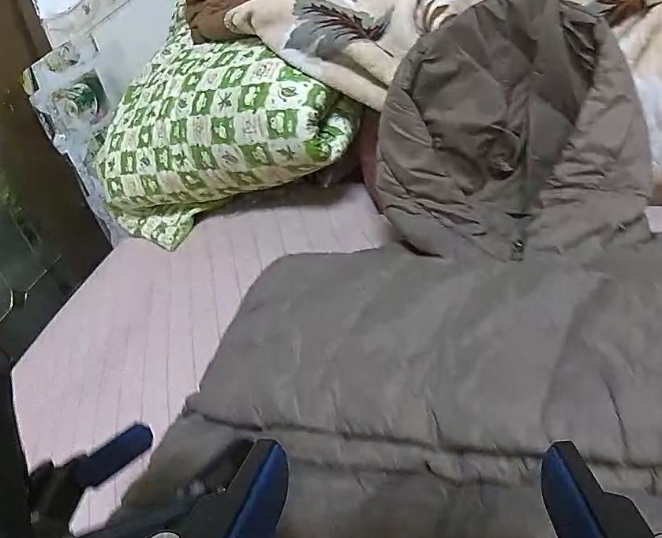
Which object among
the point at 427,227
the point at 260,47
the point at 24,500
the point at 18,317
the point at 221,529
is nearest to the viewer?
the point at 221,529

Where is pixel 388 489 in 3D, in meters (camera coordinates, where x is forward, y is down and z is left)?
(0.272, 0.133, -0.032)

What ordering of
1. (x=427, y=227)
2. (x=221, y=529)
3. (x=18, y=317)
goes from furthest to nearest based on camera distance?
1. (x=18, y=317)
2. (x=427, y=227)
3. (x=221, y=529)

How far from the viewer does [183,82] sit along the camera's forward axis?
675mm

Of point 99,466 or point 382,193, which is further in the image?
point 382,193

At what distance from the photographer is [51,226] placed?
1097mm

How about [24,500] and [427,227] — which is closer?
[24,500]

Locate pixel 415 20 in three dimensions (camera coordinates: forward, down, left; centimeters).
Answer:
(54.1, -31.2, -9.2)

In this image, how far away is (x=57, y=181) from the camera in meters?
1.09

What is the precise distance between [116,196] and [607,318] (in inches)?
30.65

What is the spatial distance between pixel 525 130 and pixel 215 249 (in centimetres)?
44.9

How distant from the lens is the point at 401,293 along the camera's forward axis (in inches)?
13.78

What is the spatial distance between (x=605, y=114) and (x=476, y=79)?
132mm

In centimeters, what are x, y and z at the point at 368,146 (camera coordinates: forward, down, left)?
(63.7, -16.5, -4.7)

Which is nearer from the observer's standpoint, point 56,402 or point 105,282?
point 56,402

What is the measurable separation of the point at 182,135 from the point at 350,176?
26.0cm

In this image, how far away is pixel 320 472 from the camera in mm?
296

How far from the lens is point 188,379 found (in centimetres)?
47.9

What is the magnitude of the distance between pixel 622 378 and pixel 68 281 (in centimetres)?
125.0

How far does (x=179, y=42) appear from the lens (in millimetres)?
795

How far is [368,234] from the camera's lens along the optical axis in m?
0.61

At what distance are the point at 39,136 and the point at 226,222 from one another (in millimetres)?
706

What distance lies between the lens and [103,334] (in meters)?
0.64
